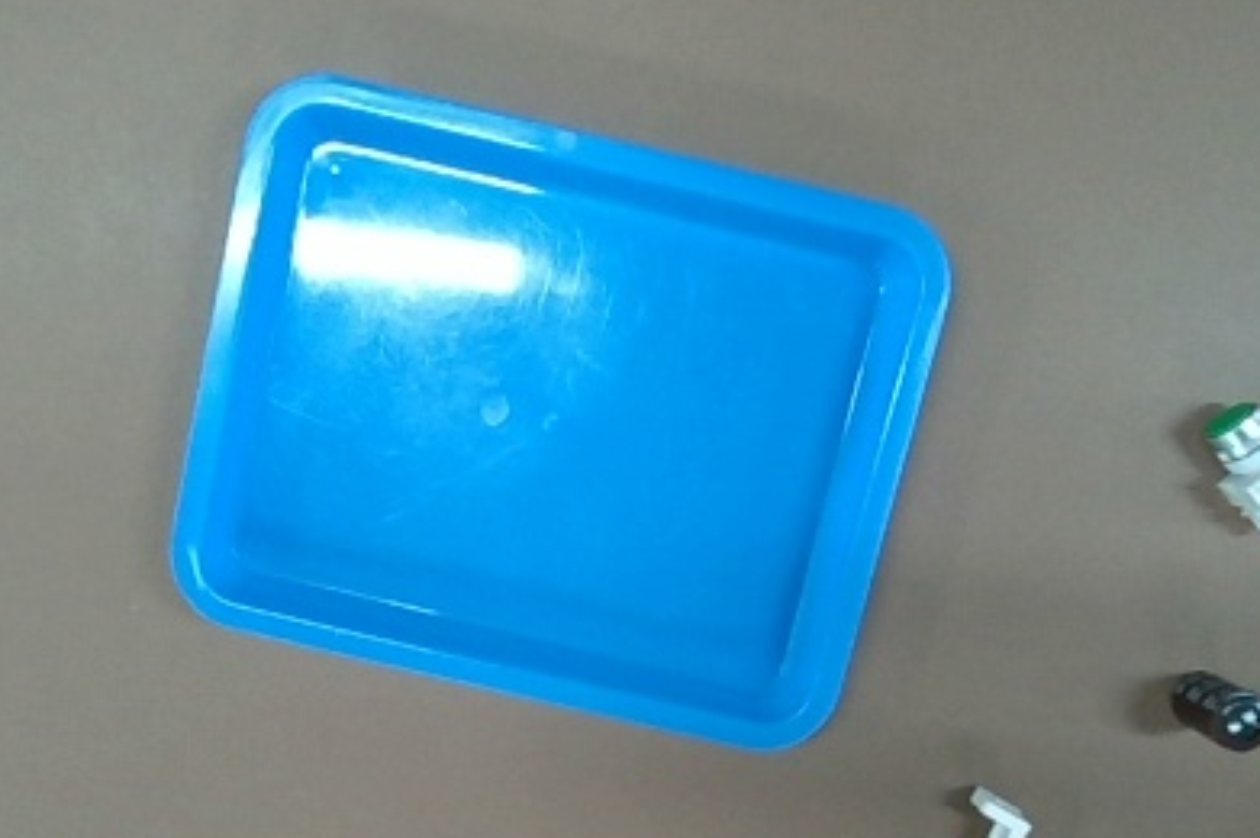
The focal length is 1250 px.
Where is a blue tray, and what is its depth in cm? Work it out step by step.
Location: (549, 446)
Edge pixels: (212, 335), (896, 495)
Size in pixels = √((896 − 212)² + (495 − 335)²) = 702 px
Actual size ≈ 33.2 cm
Distance from the camera = focal length × actual size ÷ size in pixels = 1250 × 33.2 ÷ 702 = 59.1 cm
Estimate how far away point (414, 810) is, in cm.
65.3
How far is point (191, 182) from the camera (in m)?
0.603
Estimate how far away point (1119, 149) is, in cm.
58.6
